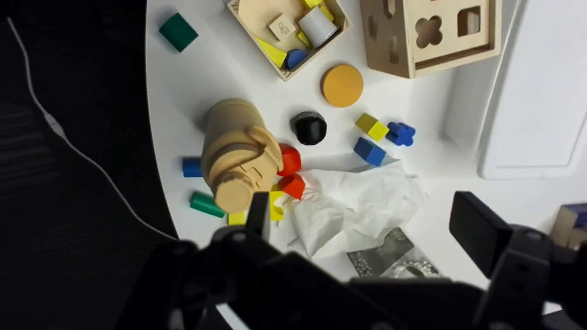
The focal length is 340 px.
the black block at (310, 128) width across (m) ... 0.054
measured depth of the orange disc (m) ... 0.573
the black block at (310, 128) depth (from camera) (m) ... 0.558
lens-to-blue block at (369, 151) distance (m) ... 0.584
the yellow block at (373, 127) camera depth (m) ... 0.566
